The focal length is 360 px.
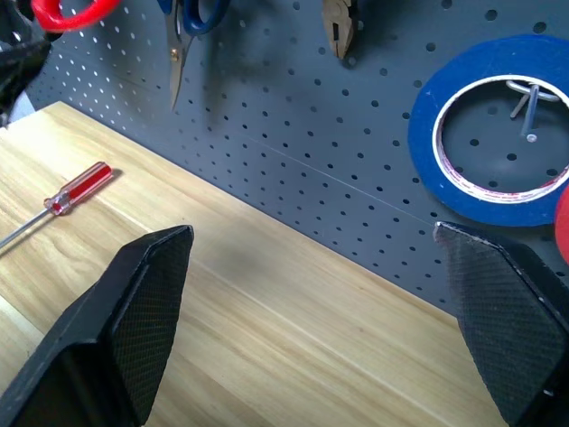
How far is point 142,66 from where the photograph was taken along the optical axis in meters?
0.42

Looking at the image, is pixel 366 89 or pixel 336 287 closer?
pixel 366 89

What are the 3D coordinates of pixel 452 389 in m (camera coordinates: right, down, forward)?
(0.145, 0.152, 0.305)

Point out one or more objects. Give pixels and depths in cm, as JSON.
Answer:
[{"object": "small red-handled screwdriver", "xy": [77, 187], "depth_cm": 42.9}]

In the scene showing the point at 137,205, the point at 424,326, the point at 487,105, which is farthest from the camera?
the point at 137,205

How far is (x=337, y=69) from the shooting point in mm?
271

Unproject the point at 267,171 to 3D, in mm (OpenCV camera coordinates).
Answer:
(-20, -49, 417)

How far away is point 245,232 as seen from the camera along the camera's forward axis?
16.02 inches

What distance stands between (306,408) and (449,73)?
271mm

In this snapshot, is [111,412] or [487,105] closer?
[111,412]

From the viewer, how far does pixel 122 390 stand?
0.206ft

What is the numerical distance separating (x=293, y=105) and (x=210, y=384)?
25.5 cm

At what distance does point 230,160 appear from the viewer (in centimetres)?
44.0

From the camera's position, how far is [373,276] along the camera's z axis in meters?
0.38

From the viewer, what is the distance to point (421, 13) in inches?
8.41

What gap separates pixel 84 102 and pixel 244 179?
31.3cm

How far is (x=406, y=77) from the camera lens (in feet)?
0.80

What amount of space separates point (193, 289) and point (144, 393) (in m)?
0.30
